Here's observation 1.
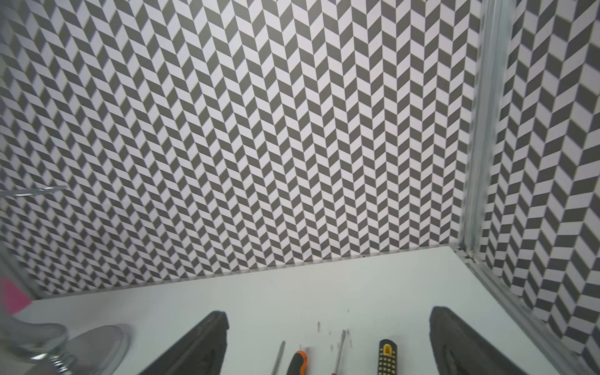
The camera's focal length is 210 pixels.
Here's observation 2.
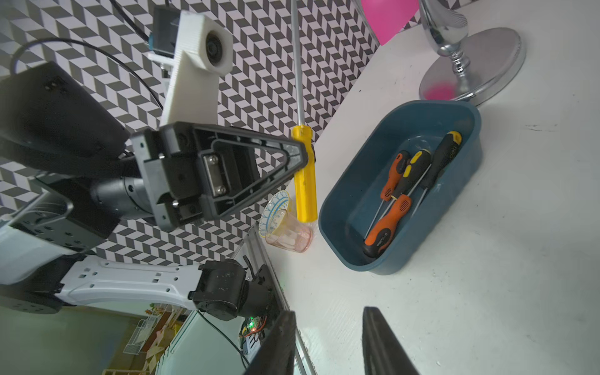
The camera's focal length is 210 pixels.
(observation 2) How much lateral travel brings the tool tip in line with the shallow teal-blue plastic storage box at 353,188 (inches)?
2.5 inches to the right.
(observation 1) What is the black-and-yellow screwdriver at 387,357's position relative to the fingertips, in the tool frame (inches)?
3.5 inches to the right, then 8.4 inches down, then 3.8 inches forward.
